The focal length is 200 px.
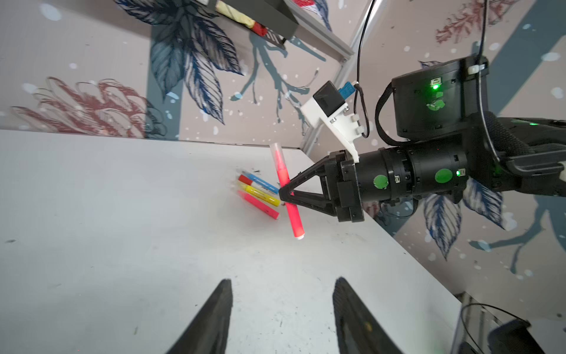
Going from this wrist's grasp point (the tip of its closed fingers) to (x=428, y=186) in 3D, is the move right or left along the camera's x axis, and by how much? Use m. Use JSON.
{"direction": "right", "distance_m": 0.155}

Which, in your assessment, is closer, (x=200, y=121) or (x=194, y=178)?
(x=194, y=178)

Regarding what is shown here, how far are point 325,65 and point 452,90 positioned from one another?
0.68 metres

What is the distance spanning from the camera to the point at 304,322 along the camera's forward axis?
318 mm

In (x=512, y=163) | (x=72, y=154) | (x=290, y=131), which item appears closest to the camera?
(x=512, y=163)

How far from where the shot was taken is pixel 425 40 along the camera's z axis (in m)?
0.61

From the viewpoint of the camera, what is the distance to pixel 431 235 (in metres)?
0.62

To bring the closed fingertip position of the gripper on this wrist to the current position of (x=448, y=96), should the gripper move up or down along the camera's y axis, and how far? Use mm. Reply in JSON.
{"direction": "up", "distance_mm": 116}

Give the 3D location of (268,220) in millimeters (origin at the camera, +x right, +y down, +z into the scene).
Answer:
(-31, 105, 469)

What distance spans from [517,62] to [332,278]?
649 millimetres

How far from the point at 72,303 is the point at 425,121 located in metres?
0.42

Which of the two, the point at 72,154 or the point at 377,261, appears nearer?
the point at 72,154

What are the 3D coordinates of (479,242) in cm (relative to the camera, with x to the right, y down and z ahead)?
(53.9, 17.9, 54.3)

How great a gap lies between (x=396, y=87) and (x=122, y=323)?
0.39m

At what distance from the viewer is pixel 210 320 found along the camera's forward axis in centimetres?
6.9

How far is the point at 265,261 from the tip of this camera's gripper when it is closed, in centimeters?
30.3

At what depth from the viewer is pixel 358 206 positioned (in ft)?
0.69

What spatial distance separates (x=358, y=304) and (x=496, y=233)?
2.293 ft

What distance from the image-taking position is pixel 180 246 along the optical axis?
13.08 inches

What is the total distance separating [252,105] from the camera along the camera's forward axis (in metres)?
0.71

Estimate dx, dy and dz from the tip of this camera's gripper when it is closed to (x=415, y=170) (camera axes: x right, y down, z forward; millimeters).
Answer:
(140, -53, 114)

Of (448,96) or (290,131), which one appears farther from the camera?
(290,131)

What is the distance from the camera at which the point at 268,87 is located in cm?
70.1

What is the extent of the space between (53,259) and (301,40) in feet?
2.47

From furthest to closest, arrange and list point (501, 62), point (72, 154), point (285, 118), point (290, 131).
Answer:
point (290, 131) → point (285, 118) → point (501, 62) → point (72, 154)

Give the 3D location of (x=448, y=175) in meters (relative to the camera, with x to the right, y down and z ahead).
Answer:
(0.168, 0.003, 0.201)

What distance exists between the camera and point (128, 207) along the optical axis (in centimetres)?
34.8
